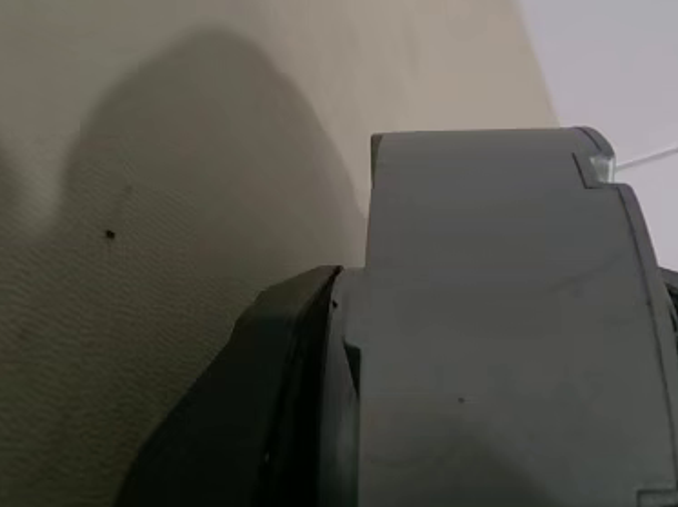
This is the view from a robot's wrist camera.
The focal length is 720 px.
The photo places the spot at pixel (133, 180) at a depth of 96 mm.
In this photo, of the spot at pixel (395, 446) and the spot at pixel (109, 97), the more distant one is the spot at pixel (109, 97).
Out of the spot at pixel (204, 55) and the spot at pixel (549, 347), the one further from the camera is the spot at pixel (204, 55).
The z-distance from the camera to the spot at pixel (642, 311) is 69 mm.
